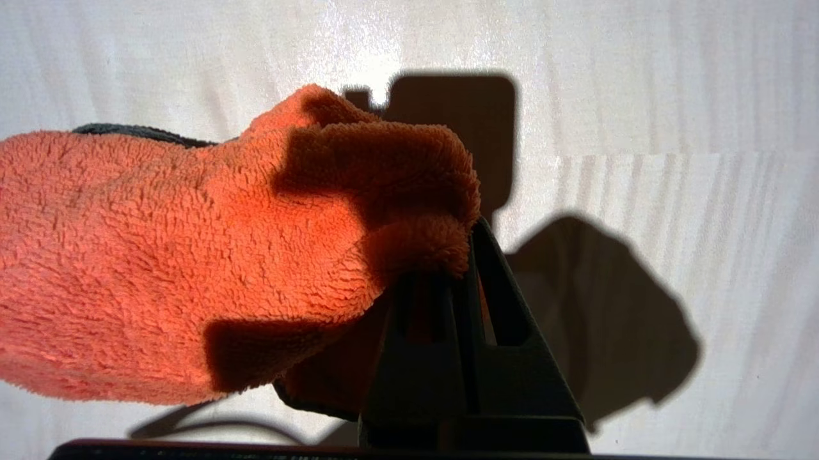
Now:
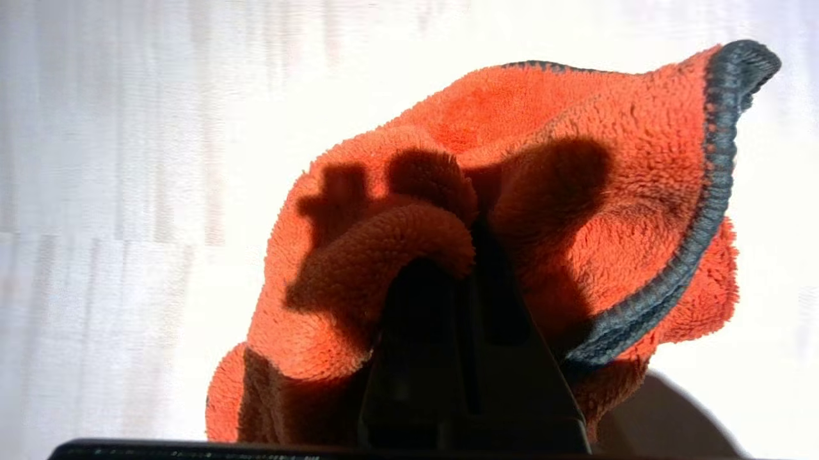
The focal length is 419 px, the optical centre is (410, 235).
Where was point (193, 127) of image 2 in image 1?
out of view
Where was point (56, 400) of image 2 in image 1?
out of view
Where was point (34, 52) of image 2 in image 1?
out of view
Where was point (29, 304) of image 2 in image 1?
out of view
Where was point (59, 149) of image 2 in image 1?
out of view
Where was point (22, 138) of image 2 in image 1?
out of view
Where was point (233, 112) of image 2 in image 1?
out of view
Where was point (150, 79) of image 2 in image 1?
out of view
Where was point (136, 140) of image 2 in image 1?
out of view
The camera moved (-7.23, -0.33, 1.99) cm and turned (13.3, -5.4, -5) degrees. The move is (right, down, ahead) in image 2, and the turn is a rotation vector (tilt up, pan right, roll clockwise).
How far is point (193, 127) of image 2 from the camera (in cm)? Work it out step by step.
Same point in image 1: out of view, so can't triangulate
Depth by eye ~ 17.0 cm
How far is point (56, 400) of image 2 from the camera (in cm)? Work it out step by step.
Same point in image 1: out of view, so can't triangulate
Depth by eye ~ 16.0 cm
